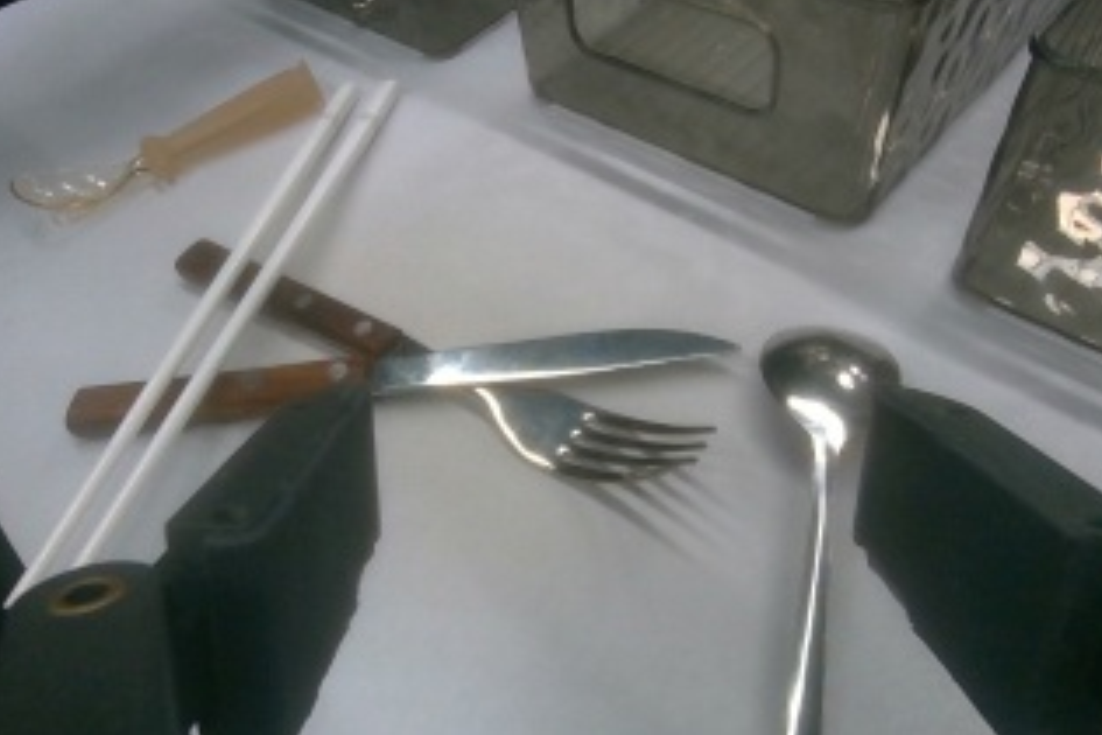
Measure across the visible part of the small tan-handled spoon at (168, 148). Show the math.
Actual size ~ 12.4 cm
Opposite edges: (32, 203), (321, 87)
Size in the image = sqrt((321 - 32)**2 + (203 - 87)**2) = 311 px
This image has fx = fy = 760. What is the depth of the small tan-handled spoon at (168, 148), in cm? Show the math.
Distance = focal length * actual size / size in the image = 760 * 12.4 / 311 = 30.3 cm
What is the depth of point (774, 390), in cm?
21.1
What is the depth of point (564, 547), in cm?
19.5
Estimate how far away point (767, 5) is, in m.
0.211
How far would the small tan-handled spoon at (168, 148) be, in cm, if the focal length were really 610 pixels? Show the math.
Distance = focal length * actual size / size in the image = 610 * 12.4 / 311 = 24.3 cm
